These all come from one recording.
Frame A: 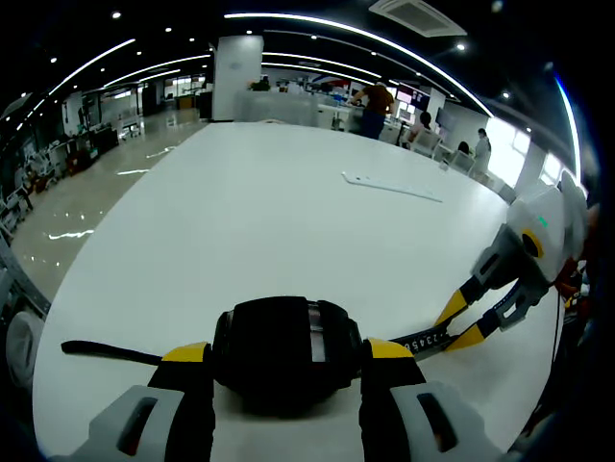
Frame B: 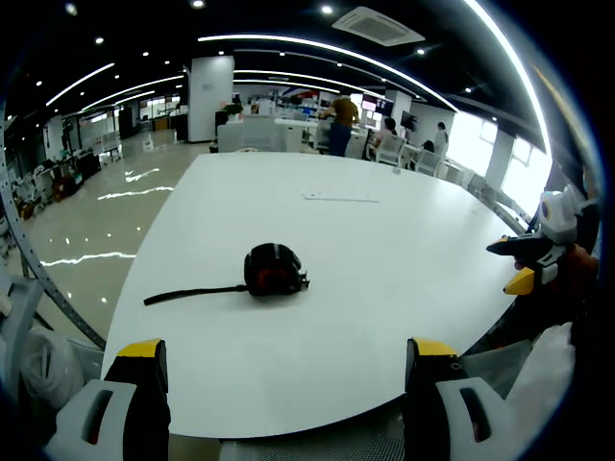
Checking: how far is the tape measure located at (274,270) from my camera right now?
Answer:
About 29.5 centimeters.
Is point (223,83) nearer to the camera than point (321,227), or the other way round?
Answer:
Point (321,227).
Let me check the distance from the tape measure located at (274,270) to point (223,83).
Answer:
About 617.6 centimeters.
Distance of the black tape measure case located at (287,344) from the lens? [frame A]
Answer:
About 7.5 centimeters.
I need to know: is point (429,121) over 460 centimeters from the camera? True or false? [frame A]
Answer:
False.
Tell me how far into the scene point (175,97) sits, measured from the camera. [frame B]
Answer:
About 426.0 centimeters.
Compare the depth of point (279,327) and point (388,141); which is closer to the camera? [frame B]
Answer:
Point (279,327).
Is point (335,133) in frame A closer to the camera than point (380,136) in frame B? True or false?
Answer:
True.
